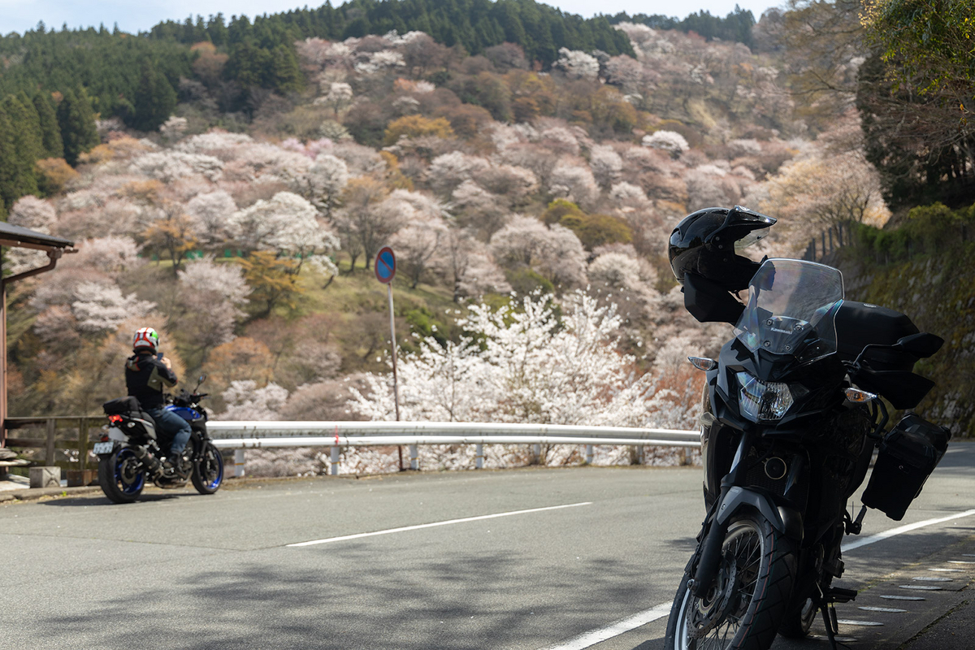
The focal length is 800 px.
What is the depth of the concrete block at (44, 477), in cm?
975.0
